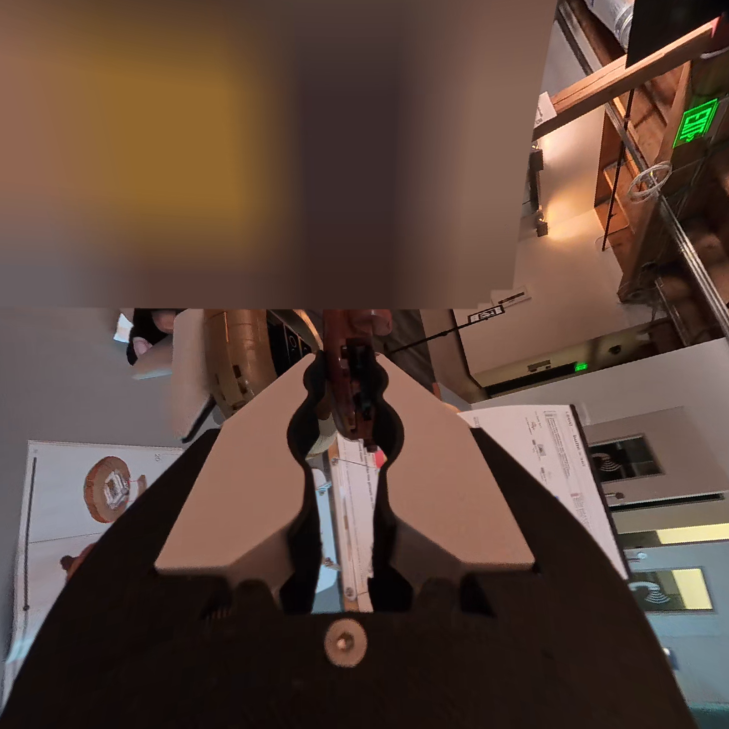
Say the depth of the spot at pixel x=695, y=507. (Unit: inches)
I'd say 138.0in.
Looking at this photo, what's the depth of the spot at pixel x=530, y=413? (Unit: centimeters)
The camera is 61.9cm from the spot at pixel x=530, y=413.
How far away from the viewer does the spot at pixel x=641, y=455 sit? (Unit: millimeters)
Looks like 3687mm.
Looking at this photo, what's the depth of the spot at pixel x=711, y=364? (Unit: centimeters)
Depth: 376.7cm.
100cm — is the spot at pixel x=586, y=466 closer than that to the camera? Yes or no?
yes
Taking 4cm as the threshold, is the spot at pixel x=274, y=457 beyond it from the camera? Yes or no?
yes
